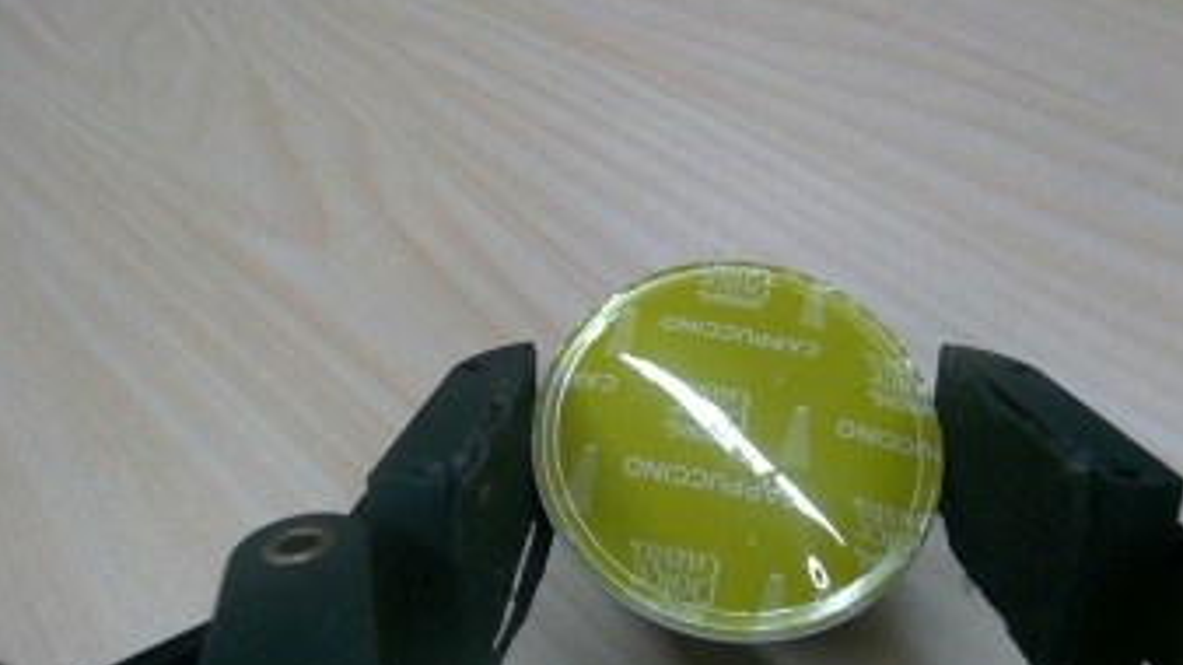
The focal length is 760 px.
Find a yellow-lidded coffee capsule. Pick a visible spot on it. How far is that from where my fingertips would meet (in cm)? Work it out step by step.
Where the fingertips would meet: at (730, 408), depth ≈ 11.2 cm
Yellow-lidded coffee capsule: at (736, 432), depth ≈ 9.0 cm
Forward = object depth - fingertip depth = 9.0 - 11.2 = -2.2 cm
Right of the fingertips ≈ -0.1 cm
Down from the fingertips ≈ 0.1 cm
Straight-line distance = √(forward² + right² + down²) = √((-2.2)² + (-0.1)² + 0.1²) = 2.2 cm
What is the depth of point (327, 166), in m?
0.18
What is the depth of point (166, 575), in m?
0.14
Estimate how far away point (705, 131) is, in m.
0.18
